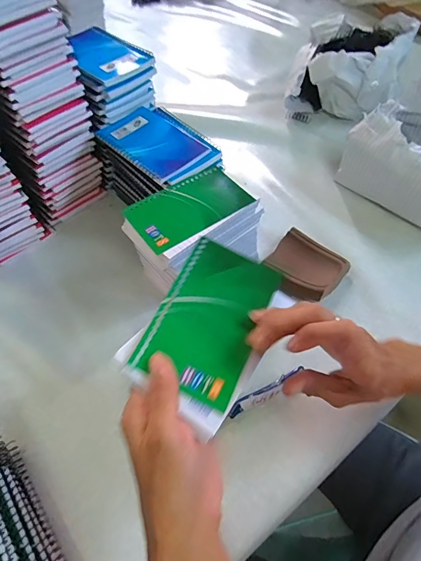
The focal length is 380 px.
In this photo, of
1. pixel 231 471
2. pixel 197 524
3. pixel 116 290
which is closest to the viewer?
pixel 197 524

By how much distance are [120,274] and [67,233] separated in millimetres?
115

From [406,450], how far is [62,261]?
1.736 feet

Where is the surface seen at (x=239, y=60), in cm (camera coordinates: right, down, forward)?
(6.4, -49.0, 84.0)

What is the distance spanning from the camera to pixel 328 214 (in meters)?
0.55

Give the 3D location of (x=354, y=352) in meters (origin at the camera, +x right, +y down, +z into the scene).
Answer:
(0.097, 0.049, 0.256)

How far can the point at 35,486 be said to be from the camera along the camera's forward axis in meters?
0.35

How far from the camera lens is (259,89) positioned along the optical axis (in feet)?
2.48

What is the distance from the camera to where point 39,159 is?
1.532 ft

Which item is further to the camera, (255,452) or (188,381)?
(255,452)

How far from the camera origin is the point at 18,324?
17.91 inches

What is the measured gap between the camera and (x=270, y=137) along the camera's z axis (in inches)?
26.14

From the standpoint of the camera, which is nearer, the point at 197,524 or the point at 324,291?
the point at 197,524

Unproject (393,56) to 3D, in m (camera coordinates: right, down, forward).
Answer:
(0.294, -0.359, 0.606)

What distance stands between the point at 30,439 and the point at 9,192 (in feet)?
0.95

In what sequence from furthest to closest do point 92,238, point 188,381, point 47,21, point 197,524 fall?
point 92,238, point 47,21, point 188,381, point 197,524

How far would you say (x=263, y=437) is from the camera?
372 mm

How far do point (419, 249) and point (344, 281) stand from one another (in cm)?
12.1

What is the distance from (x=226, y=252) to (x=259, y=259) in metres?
0.18

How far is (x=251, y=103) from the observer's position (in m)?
0.74

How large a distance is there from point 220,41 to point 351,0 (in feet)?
1.30

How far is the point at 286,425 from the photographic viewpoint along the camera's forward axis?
14.95 inches

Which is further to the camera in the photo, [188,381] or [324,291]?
[324,291]
